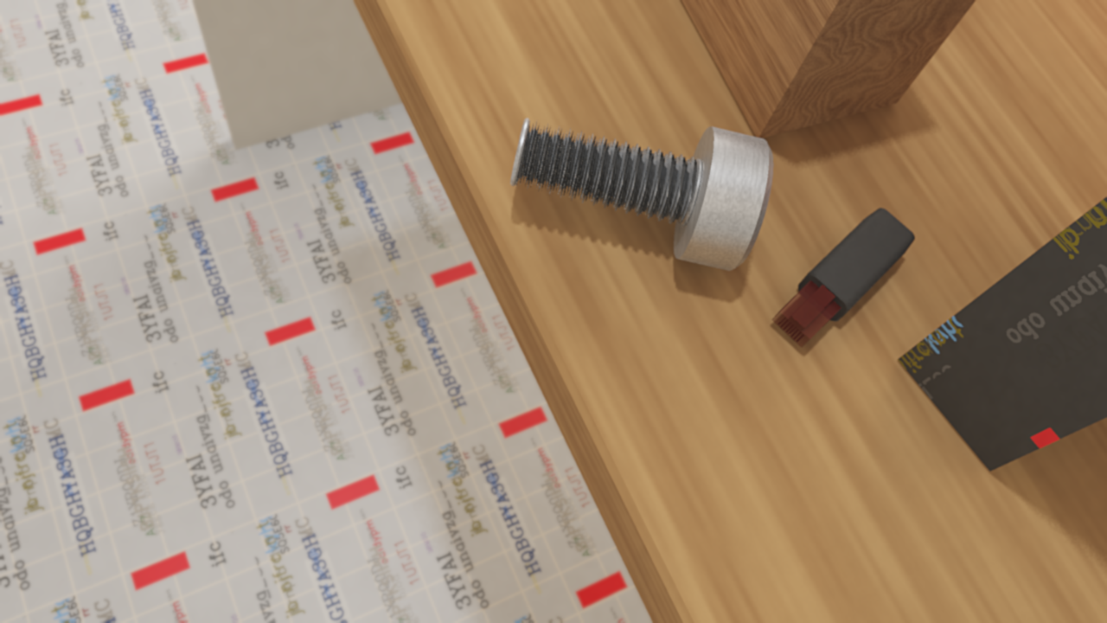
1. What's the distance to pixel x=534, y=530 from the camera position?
About 1.062 metres
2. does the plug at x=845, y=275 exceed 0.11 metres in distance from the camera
Yes
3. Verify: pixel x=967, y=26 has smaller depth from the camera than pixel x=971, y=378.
No
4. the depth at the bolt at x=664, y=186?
About 0.255 metres
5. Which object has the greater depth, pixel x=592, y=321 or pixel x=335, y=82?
Pixel x=335, y=82
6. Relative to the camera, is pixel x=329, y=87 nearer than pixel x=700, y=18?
No
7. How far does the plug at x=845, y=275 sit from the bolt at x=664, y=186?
About 0.059 metres
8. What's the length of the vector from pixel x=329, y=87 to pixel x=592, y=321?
About 1.014 metres
